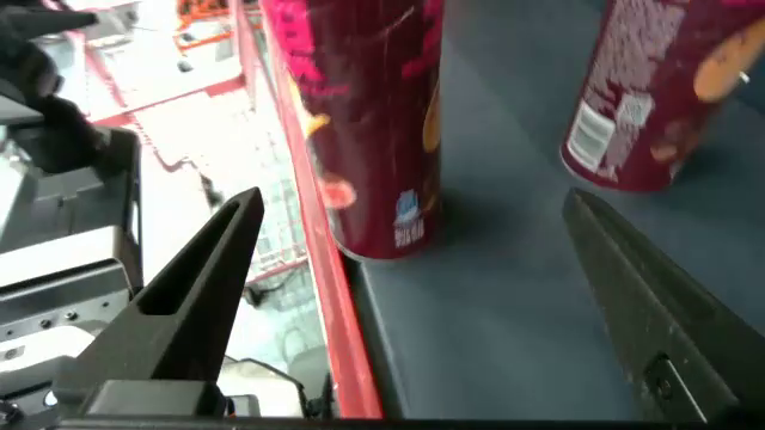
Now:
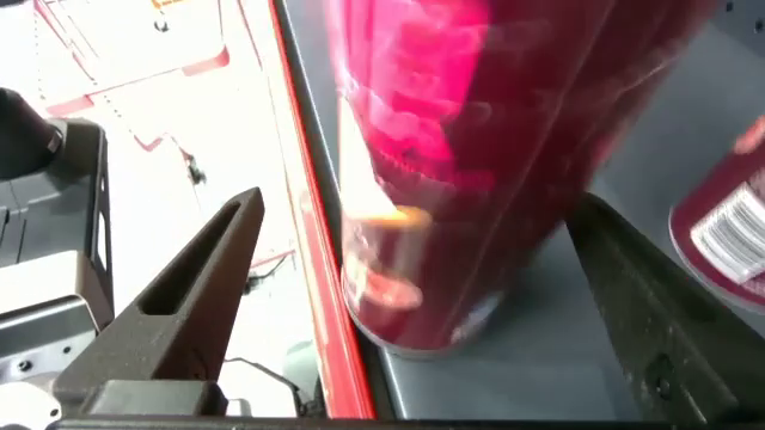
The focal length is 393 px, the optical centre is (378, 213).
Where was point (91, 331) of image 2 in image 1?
[125, 290]
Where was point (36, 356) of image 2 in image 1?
[81, 308]
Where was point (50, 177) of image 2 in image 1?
[95, 170]
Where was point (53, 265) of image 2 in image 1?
[96, 236]
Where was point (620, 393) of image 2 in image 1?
[509, 244]
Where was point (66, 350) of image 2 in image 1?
[105, 304]
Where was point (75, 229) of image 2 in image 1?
[114, 211]
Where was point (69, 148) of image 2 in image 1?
[111, 149]
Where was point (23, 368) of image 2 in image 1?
[70, 317]
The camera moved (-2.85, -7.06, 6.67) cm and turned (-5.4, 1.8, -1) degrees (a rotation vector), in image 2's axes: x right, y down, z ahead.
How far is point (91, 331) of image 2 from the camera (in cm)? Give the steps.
Same point in image 1: (125, 290)
Lens distortion: small
Corrected for the turn = (125, 290) rotated by (5.4, -1.8, 1) degrees = (110, 249)
Shift in y = 249 − 331 = -82 px
Pixels from centre = 249 − 213 = 36 px
Depth = (focal length × move down − pixels from centre × move ahead) / shift = (393 × (-7.06) − 36 × 6.67) / (-82) = (-2774.58 − 240.12) / (-82) = -3014.7 / (-82) = 36.8 cm
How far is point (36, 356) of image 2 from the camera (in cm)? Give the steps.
Same point in image 1: (81, 308)
Lens distortion: small
Corrected for the turn = (81, 308) rotated by (5.4, -1.8, 1) degrees = (65, 266)
Shift in y = 266 − 356 = -90 px
Pixels from centre = 266 − 213 = 53 px
Depth = (focal length × move down − pixels from centre × move ahead) / shift = (393 × (-7.06) − 53 × 6.67) / (-90) = (-2774.58 − 353.51) / (-90) = -3128.09 / (-90) = 34.8 cm
